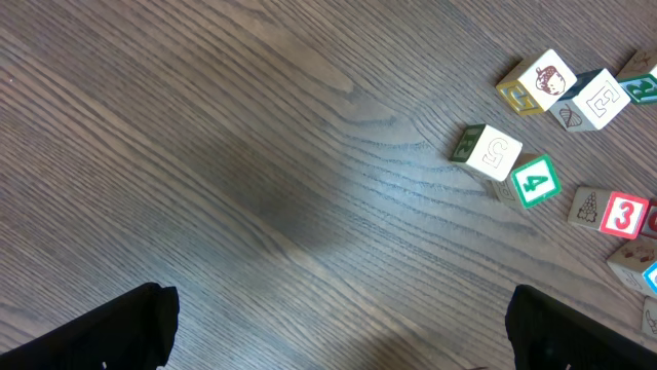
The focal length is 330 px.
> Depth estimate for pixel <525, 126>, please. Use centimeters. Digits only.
25.6
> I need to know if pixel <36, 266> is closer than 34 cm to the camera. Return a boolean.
True
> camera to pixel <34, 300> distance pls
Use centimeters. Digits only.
25.0
